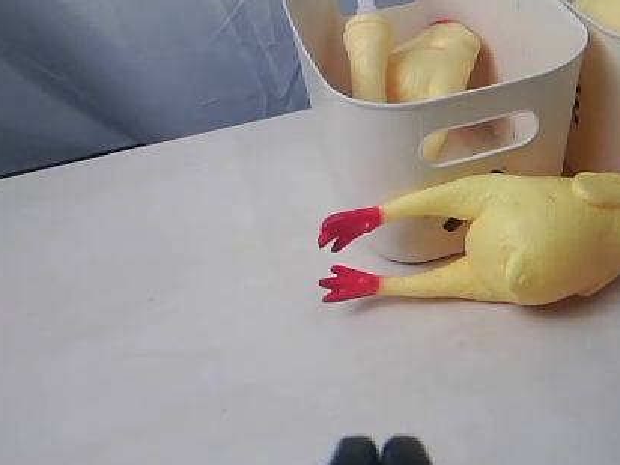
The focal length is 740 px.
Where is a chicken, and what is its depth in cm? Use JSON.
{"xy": [548, 238], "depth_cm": 45.0}
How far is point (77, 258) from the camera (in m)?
0.60
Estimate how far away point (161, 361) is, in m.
0.51
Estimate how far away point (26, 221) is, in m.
0.64
